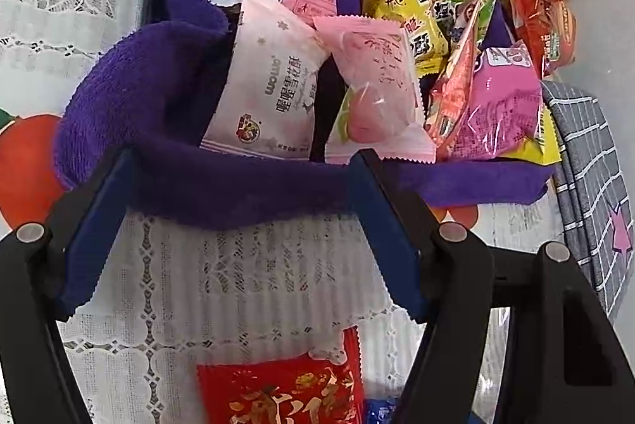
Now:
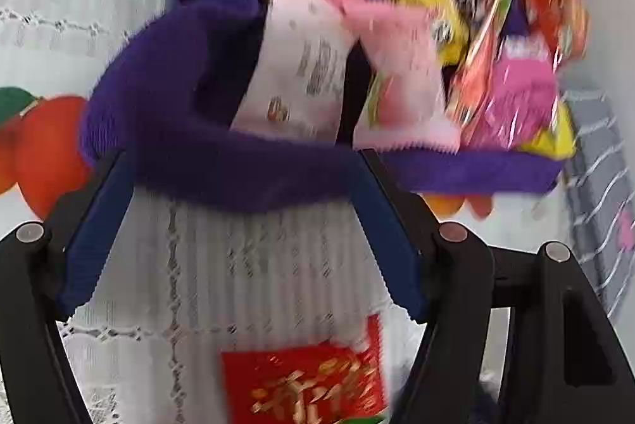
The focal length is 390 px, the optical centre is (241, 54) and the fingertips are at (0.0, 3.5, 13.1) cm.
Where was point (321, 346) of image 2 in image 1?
[298, 360]
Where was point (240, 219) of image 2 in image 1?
[214, 235]
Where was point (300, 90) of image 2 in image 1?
[270, 106]
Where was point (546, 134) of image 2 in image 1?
[532, 142]
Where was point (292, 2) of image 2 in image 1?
[261, 20]
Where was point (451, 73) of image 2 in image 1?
[430, 84]
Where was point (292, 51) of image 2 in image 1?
[261, 68]
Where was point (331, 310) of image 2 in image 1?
[308, 324]
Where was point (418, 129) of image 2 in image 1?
[392, 142]
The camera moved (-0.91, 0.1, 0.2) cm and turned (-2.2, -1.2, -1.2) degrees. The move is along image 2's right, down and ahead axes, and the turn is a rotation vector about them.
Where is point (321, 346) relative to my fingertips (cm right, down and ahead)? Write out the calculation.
Same point in image 1: (298, 360)
Lens distortion: too large to triangulate
Depth ≈ 12.4 cm
Right of the camera ≈ 3.3 cm
Down from the camera ≈ 12.0 cm
From the fingertips = (right, down, depth) − fingertips = (3.3, 12.0, 12.4) − (0.0, 3.5, 13.1) = (3.3, 8.5, -0.7) cm
If I closed now, would that point be between the fingertips? no
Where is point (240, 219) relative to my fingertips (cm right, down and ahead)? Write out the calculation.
Same point in image 1: (214, 235)
Lens distortion: too large to triangulate
Depth ≈ 14.9 cm
Right of the camera ≈ 0.0 cm
Down from the camera ≈ 6.8 cm
From the fingertips = (right, down, depth) − fingertips = (0.0, 6.8, 14.9) − (0.0, 3.5, 13.1) = (0.0, 3.3, 1.8) cm
If I closed now, would that point be between the fingertips? no
